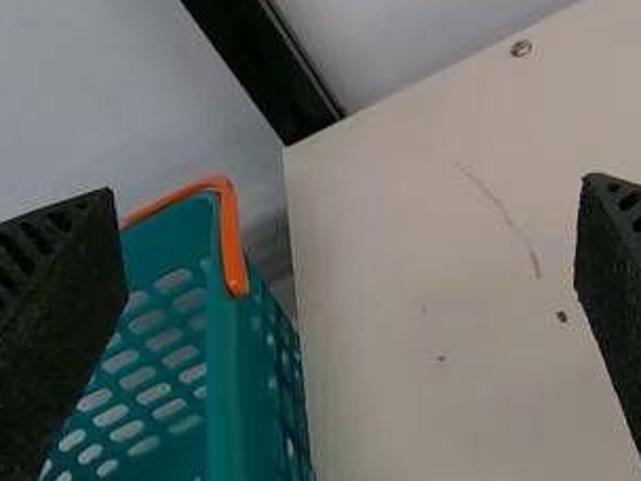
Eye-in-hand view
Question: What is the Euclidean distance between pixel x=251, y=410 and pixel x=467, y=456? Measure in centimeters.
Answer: 9.1 cm.

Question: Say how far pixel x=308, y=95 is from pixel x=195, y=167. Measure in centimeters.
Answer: 12.6 cm.

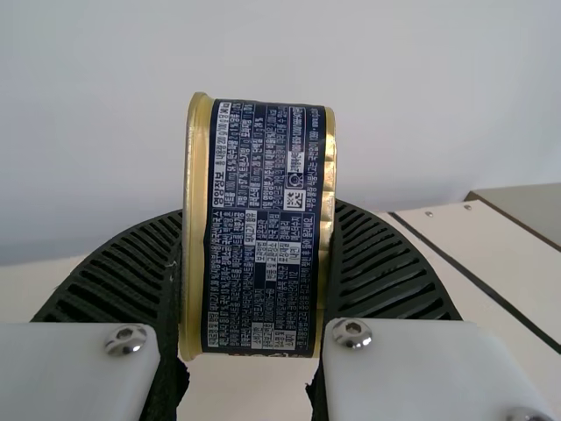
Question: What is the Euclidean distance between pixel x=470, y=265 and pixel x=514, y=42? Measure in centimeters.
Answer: 36.0 cm.

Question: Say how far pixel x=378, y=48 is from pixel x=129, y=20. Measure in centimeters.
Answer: 27.9 cm.

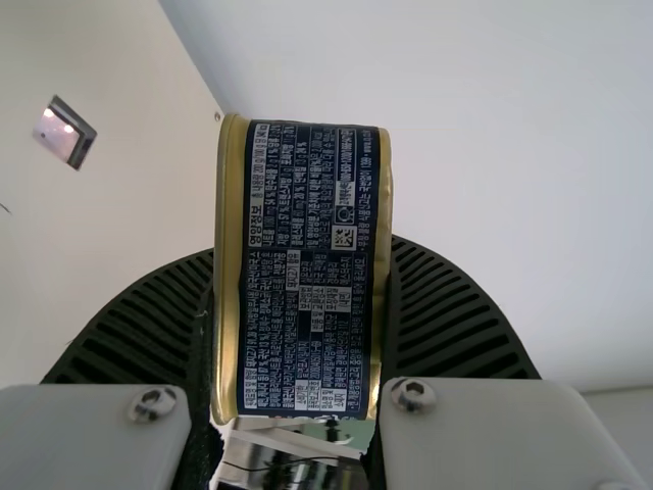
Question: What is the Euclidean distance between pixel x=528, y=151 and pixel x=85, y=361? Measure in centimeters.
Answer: 72.7 cm.

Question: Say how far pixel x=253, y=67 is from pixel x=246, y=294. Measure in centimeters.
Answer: 61.3 cm.

